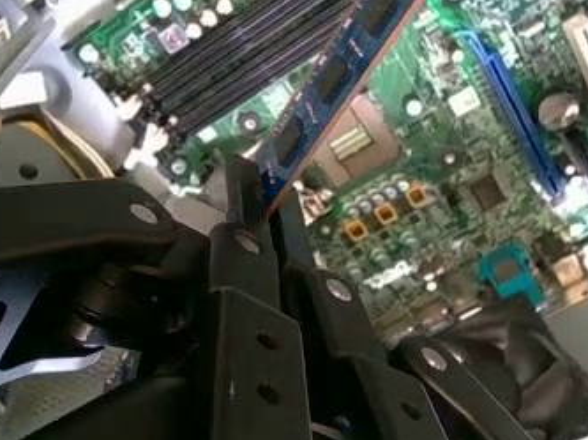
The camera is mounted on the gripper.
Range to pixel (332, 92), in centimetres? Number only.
14.1
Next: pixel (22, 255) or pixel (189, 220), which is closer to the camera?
pixel (22, 255)
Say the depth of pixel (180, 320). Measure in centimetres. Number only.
10.8
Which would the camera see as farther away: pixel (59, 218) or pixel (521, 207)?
pixel (521, 207)
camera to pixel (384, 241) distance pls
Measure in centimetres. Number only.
39.4
